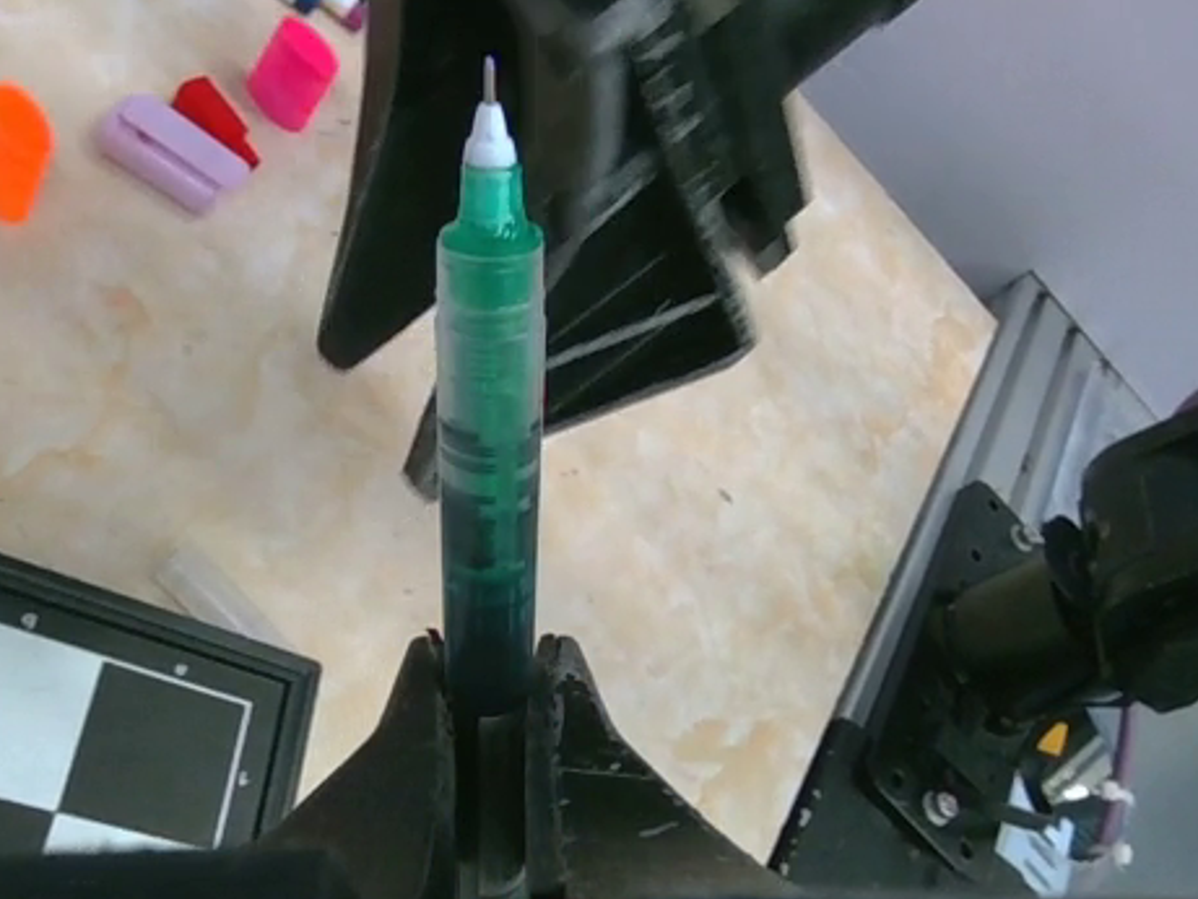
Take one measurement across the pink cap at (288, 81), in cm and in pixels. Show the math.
Physical span ≈ 3.4 cm
Opposite edges: (267, 116), (317, 34)
Span in the image = √((317 − 267)² + (116 − 34)²) = 96 px
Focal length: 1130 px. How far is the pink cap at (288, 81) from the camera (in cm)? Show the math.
Depth = focal length × physical span ÷ span in the image = 1130 × 3.4 ÷ 96 = 40.0 cm
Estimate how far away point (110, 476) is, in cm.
31.2
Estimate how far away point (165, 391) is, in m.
0.33
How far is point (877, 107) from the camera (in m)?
0.68
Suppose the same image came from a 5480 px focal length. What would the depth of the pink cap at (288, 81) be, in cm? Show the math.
Depth = focal length × physical span ÷ span in the image = 5480 × 3.4 ÷ 96 = 194.1 cm
